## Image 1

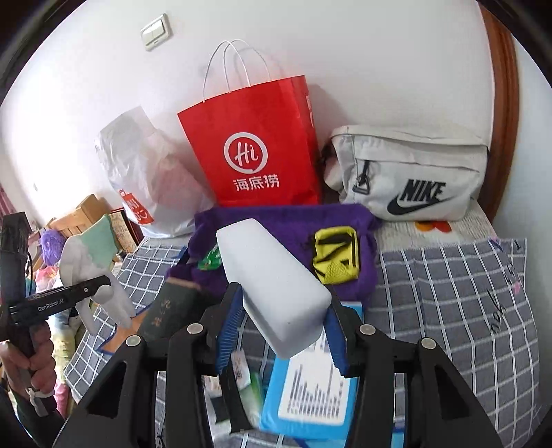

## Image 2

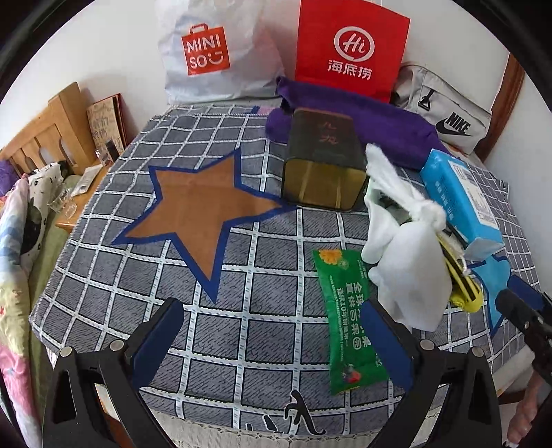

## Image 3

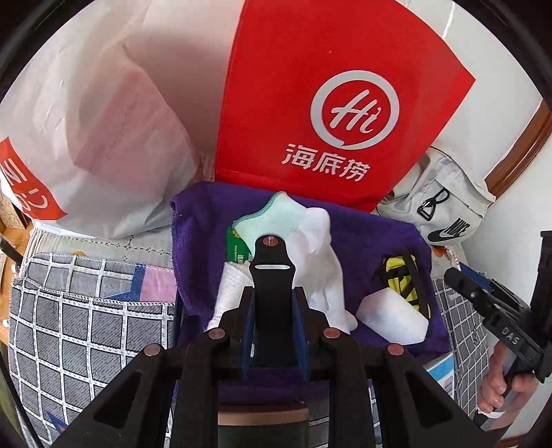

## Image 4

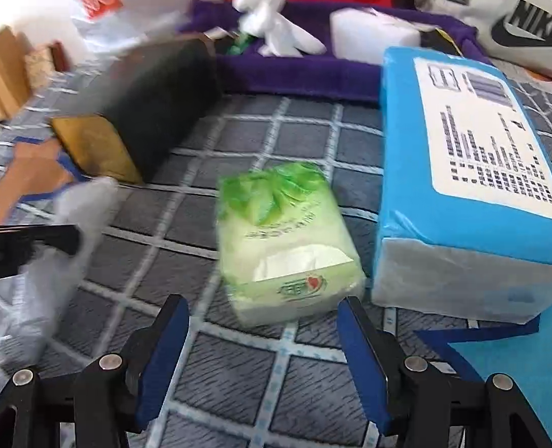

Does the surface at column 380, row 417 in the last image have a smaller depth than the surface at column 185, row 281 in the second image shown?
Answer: Yes
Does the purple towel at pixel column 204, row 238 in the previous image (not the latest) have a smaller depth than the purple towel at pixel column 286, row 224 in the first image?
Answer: Yes
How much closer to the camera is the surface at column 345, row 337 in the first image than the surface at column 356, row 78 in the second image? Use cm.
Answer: 26.1 cm
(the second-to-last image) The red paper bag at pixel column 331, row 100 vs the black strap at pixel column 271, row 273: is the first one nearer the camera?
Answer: No
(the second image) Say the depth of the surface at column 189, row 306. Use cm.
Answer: 16.2 cm
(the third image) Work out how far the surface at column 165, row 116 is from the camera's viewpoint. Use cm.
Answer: 13.8 cm
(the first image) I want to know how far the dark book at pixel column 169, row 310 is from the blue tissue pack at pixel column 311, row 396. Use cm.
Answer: 22.1 cm
